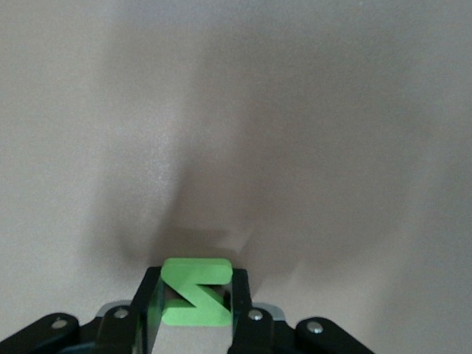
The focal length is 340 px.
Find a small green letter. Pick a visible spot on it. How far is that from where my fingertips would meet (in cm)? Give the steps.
Where the fingertips would meet: pixel (196, 297), depth ~ 16.4 cm
Small green letter: pixel (186, 275), depth ~ 14.7 cm
Forward = object depth - fingertip depth = 14.7 - 16.4 = -1.7 cm
Right of the fingertips ~ -0.3 cm
Down from the fingertips ~ -1.6 cm
Distance = sqrt(forward**2 + right**2 + down**2) = sqrt((-1.7)**2 + (-0.3)**2 + (-1.6)**2) = 2.4 cm
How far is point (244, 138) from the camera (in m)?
0.147
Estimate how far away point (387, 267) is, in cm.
15.3
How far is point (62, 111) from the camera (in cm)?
14.9
